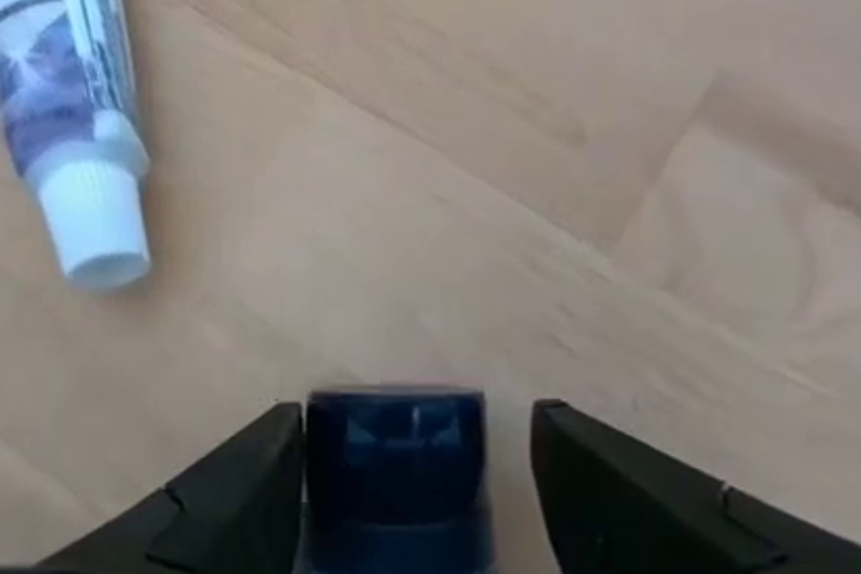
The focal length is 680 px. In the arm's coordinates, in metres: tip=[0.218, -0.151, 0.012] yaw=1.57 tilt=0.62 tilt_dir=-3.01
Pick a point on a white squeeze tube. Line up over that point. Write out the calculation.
White squeeze tube: pixel (62, 74)
Where the gripper would land: (414, 427)
Gap right in the picture: about -0.063 m
Gap up in the picture: about 0.063 m
Picture right, in the arm's axes = (cos(yaw), sin(yaw)) = (cos(1.57), sin(1.57)) = (0.001, 1.000)
Picture up, in the arm's axes = (-sin(yaw), cos(yaw)) = (-1.000, 0.001)
Move = gap right * picture right + gap up * picture up = -0.063 * (0.001, 1.000) + 0.063 * (-1.000, 0.001) = (-0.063, -0.063) m
Target = tip + move = (0.218, -0.151) + (-0.063, -0.063) = (0.155, -0.214) m
Length of the move = sqrt((-0.063)^2 + (-0.063)^2) = 0.089 m
Lined up already (within 0.02 m)? 0.089 >= 0.02, so no
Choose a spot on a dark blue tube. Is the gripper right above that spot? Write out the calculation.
Dark blue tube: pixel (395, 509)
Where the gripper would land: (414, 427)
Gap right in the picture: about -0.003 m
Gap up in the picture: about -0.012 m
Picture right, in the arm's axes = (cos(yaw), sin(yaw)) = (cos(1.57), sin(1.57)) = (0.001, 1.000)
Picture up, in the arm's axes = (-sin(yaw), cos(yaw)) = (-1.000, 0.001)
Move = gap right * picture right + gap up * picture up = -0.003 * (0.001, 1.000) + (-0.012) * (-1.000, 0.001) = (0.012, -0.003) m
Target = tip + move = (0.218, -0.151) + (0.012, -0.003) = (0.230, -0.154) m
Length of the move = sqrt(0.012^2 + (-0.003)^2) = 0.012 m
Lined up (within 0.02 m)? 0.012 < 0.02, so yes
